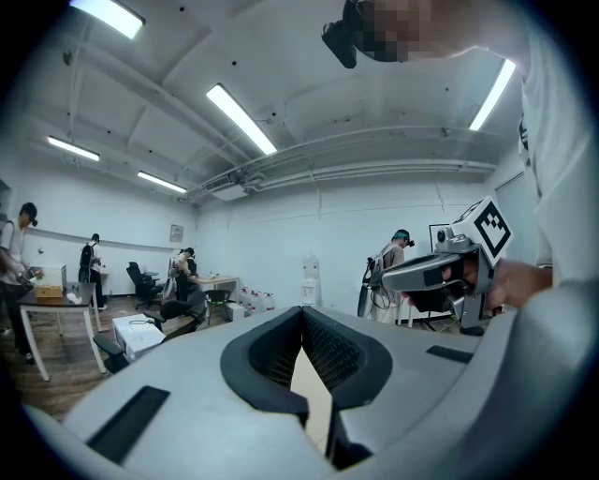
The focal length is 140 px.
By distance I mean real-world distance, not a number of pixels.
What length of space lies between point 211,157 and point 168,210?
2.721 m

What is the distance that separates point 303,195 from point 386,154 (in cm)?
208.0

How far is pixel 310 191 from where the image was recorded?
10.574 feet

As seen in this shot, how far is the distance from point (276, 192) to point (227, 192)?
1220 millimetres

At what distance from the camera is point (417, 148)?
2195 millimetres

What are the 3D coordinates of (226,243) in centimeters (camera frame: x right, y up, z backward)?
(-211.2, -15.2, -384.4)

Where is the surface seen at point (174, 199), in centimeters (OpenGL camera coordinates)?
(-359.5, 112.5, -324.6)

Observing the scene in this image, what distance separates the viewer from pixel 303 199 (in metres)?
3.239

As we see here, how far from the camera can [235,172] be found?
9.728 feet

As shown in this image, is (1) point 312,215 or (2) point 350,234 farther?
(1) point 312,215

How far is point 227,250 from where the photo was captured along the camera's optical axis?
3.755 metres

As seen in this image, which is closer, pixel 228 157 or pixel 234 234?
pixel 228 157

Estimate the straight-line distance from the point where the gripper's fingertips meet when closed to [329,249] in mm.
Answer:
2743

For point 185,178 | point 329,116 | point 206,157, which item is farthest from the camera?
point 185,178

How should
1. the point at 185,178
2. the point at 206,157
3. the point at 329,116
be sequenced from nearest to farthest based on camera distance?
the point at 329,116 → the point at 206,157 → the point at 185,178

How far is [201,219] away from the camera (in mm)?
4548

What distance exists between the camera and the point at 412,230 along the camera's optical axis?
89.57 inches

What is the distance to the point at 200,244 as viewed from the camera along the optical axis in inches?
169.21

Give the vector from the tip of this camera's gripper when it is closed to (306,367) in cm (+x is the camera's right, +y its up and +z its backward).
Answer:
(3.3, -64.7, -49.4)

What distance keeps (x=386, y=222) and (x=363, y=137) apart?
5.544 feet

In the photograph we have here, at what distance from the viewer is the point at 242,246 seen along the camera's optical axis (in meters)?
3.598

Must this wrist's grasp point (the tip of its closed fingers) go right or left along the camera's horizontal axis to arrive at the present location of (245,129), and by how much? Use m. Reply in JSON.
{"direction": "left", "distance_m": 0.715}

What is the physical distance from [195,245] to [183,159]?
3.098 metres

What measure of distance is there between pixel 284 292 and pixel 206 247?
3.100 metres

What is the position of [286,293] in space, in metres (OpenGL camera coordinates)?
(-0.255, -1.190, -2.890)

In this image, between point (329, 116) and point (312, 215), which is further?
point (312, 215)

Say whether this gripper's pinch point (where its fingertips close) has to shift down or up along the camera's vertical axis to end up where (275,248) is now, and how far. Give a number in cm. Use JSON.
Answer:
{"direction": "down", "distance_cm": 19.7}
